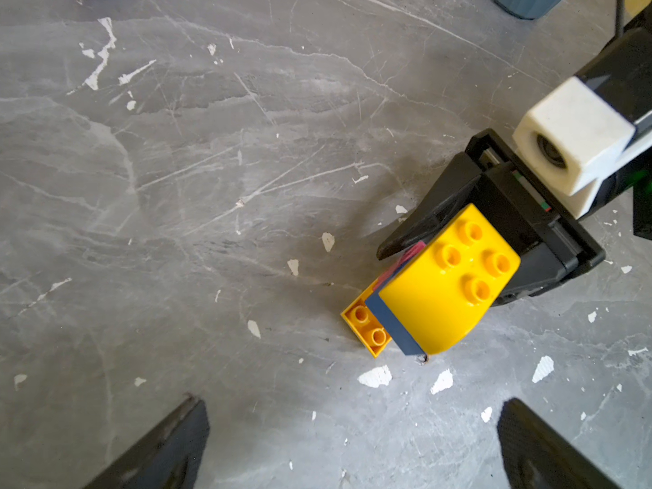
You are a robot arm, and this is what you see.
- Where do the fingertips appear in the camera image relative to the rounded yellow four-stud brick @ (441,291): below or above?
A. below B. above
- A.
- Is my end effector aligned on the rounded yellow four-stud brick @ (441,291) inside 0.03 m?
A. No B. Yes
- A.
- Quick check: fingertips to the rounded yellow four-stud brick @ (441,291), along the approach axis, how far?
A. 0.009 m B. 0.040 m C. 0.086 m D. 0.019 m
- B.
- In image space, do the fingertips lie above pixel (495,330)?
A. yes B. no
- B.
